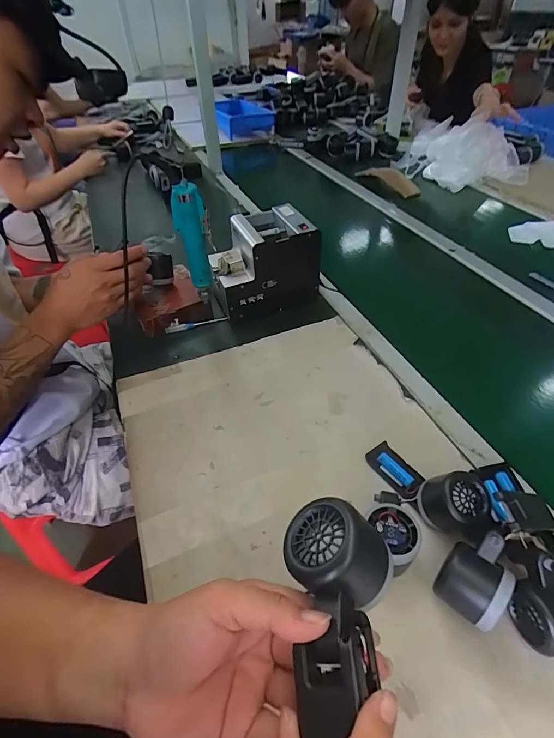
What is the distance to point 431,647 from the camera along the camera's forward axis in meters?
0.347

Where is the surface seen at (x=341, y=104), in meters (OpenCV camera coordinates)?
(0.304, -1.254, 1.810)

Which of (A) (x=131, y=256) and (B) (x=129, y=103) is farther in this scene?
(B) (x=129, y=103)

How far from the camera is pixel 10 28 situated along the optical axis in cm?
40.3

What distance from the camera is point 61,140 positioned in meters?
1.497

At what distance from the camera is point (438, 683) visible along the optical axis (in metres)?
0.330

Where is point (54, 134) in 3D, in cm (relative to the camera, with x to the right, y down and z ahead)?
(-87.3, -92.0, 149.5)

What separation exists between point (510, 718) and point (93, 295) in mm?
660

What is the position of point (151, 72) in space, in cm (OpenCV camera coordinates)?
(-68.8, -162.9, 209.6)

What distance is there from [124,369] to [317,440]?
0.333 meters

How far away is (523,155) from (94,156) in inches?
55.71

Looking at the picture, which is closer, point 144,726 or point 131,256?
point 144,726

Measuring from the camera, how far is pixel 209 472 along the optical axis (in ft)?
1.599

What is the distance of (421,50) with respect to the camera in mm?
1672

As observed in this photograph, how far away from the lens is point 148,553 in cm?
41.8

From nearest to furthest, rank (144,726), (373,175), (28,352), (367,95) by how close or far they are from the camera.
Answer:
(144,726) < (28,352) < (373,175) < (367,95)

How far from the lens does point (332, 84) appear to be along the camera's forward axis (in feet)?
5.971

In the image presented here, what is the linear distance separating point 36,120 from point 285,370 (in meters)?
0.478

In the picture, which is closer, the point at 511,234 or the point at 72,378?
the point at 72,378

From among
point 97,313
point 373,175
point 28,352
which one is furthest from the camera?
point 373,175

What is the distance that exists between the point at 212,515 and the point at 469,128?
132.1 cm

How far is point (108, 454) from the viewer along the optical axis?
0.704 meters

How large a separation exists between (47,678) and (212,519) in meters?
0.222
